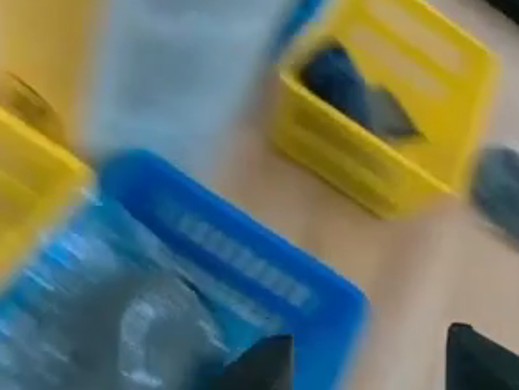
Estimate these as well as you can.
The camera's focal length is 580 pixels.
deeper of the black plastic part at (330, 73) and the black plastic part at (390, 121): black plastic part at (390, 121)
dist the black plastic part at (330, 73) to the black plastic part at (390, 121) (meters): 0.10
